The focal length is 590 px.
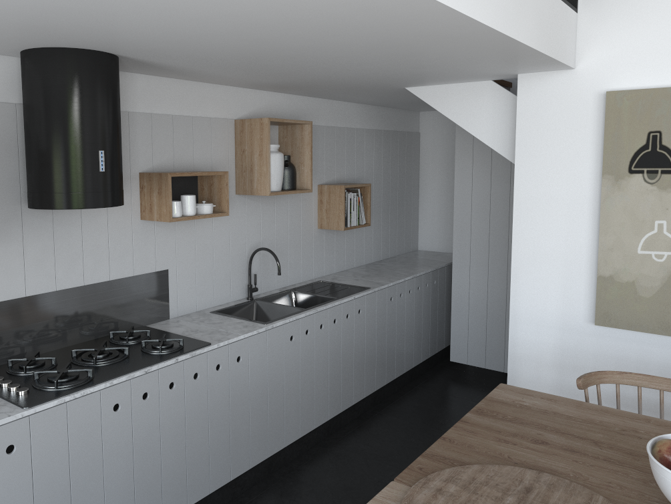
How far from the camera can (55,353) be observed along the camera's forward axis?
9.19 feet

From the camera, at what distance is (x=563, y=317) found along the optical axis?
3.39m

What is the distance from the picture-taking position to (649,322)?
310 centimetres

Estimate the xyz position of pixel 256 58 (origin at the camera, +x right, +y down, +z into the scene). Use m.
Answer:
(-0.37, -0.90, 2.69)

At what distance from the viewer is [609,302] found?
3188mm

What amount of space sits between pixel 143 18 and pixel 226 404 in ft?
6.51

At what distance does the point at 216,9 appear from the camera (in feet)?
5.90

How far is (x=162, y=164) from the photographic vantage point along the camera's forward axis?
3.30 m

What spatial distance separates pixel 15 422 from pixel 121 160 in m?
1.17

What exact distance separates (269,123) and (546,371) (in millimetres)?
2186

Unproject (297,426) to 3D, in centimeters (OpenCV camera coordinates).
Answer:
(-23, 106, 365)

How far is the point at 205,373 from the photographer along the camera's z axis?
2.95 metres

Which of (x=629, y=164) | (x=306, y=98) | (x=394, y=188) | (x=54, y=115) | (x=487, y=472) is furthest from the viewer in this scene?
(x=394, y=188)

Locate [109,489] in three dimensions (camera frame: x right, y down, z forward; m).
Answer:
(-0.97, 1.02, 2.54)

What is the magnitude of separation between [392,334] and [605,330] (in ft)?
5.48

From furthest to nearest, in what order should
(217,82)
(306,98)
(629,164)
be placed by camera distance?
(306,98)
(217,82)
(629,164)

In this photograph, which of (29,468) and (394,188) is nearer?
(29,468)

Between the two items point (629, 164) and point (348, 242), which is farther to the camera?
point (348, 242)

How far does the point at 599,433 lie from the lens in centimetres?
210

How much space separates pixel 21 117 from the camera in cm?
259

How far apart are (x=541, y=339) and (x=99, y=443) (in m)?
2.40

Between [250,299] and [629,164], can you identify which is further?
[250,299]

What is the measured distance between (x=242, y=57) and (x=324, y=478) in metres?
2.36
